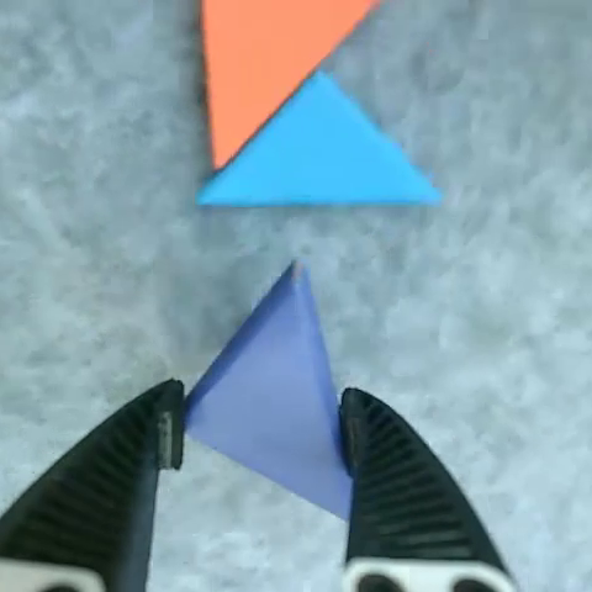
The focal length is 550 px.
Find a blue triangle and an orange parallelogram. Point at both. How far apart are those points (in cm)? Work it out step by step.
Blue triangle: pixel (318, 154), depth ≈ 10.7 cm
Orange parallelogram: pixel (265, 46), depth ≈ 9.8 cm
Offset across the image ≈ 2.0 cm
Depth offset = 10.7 − 9.8 = 0.9 cm
Total distance = √(offset across the image² + depth offset²) = √(2.0² + 0.9²) = 2.2 cm
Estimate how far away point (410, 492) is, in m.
0.091
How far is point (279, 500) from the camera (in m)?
0.161
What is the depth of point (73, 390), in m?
0.147
